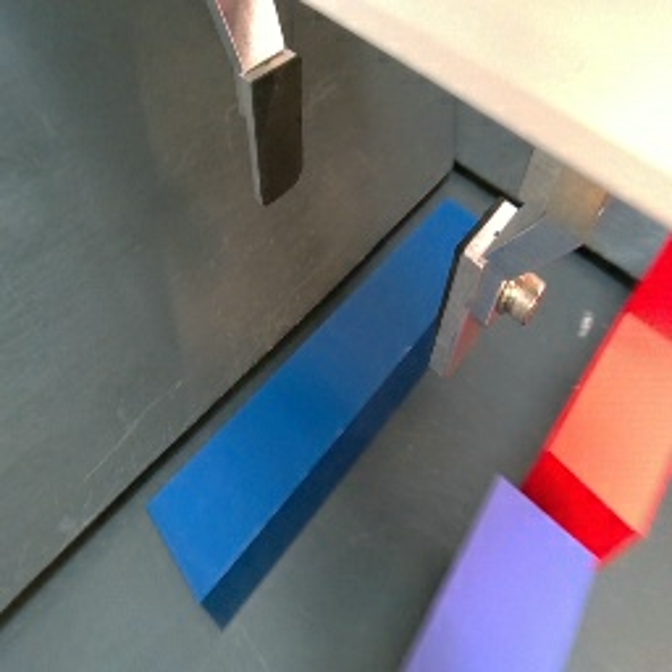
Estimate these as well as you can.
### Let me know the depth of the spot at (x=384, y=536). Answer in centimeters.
18.7

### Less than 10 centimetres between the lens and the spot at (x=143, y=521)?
no

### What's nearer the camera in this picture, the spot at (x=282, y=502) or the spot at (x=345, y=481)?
spot at (x=282, y=502)

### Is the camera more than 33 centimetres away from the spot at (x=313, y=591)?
no

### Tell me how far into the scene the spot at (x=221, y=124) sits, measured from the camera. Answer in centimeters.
21.3

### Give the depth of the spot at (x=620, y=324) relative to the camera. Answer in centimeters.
15.7

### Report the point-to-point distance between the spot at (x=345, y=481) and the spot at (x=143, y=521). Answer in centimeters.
9.6

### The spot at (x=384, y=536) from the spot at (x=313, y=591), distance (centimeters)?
3.6

